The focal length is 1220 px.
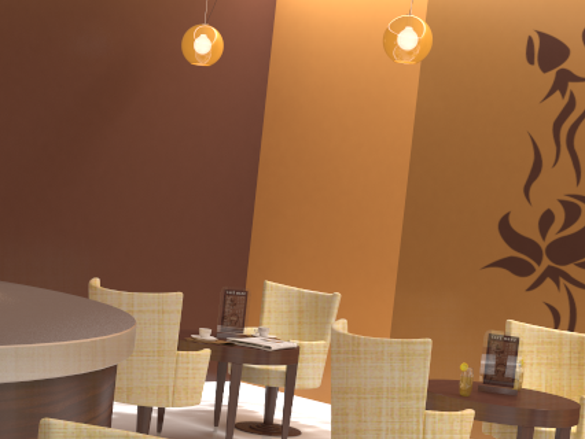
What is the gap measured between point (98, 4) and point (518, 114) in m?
3.01

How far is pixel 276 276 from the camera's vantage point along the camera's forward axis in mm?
9761

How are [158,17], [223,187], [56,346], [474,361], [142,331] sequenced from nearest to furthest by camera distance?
1. [56,346]
2. [142,331]
3. [474,361]
4. [158,17]
5. [223,187]

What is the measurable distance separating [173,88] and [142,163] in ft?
2.11

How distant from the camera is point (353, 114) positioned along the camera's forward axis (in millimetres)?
9346

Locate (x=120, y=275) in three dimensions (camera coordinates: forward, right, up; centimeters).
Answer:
(894, -127, -41)

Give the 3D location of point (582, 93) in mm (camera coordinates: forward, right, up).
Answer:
(8070, 1887, 815)

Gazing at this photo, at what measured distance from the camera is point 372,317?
908cm

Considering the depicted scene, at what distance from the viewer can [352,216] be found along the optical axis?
9.29 metres

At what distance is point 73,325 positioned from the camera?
3.80 meters

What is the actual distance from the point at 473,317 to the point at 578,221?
102 cm

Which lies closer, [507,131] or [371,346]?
[371,346]

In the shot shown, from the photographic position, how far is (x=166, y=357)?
683 cm

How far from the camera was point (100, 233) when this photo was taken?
875 centimetres

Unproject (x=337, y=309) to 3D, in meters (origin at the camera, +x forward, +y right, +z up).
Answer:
(8.39, 0.30, -0.62)

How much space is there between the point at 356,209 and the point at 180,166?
1381 mm

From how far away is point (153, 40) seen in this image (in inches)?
354

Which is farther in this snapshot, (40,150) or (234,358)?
(40,150)

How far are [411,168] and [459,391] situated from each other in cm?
279

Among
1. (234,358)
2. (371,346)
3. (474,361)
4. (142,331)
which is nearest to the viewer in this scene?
(371,346)

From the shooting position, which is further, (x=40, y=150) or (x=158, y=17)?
(x=158, y=17)

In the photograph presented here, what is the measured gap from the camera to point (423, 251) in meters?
8.82

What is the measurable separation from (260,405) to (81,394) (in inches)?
235
